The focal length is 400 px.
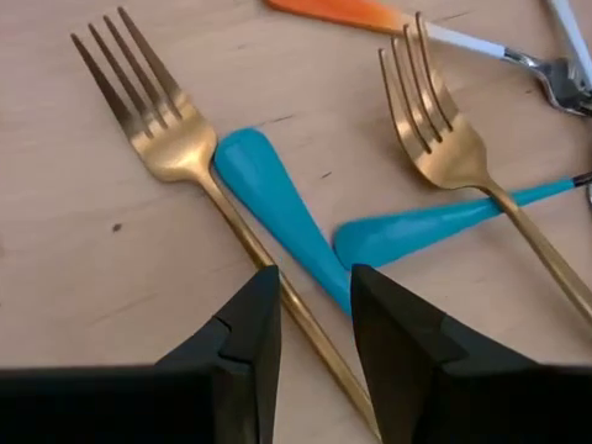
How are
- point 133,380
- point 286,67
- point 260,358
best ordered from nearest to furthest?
point 133,380 → point 260,358 → point 286,67

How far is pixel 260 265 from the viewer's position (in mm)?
135

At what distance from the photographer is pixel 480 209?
153 mm

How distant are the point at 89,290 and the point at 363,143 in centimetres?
10.6

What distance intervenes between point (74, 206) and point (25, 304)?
3.3 centimetres

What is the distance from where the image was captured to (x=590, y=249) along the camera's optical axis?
176 mm

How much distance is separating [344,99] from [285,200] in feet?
0.146

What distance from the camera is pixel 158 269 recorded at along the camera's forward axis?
12.8 cm

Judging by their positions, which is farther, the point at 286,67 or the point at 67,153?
the point at 286,67

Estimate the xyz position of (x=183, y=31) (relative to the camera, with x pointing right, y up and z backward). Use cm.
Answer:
(-3.9, 6.5, -13.5)

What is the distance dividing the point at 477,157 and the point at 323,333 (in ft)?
0.289

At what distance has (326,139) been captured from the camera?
14.7 centimetres

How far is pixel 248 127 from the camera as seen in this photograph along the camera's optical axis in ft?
0.456

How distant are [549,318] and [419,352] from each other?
0.440 ft

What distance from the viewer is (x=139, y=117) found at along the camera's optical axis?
12.8 centimetres

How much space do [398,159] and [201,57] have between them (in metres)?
0.080

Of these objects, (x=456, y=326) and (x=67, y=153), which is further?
(x=67, y=153)

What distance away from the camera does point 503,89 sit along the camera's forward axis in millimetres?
169

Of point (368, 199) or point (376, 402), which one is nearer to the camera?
point (376, 402)

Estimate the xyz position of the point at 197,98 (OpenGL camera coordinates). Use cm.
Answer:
(-3.3, 4.2, -13.5)

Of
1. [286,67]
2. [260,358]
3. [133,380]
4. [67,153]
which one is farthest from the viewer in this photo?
[286,67]

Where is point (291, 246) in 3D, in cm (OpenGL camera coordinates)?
(-0.2, -0.8, -13.9)

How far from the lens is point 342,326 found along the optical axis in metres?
0.144
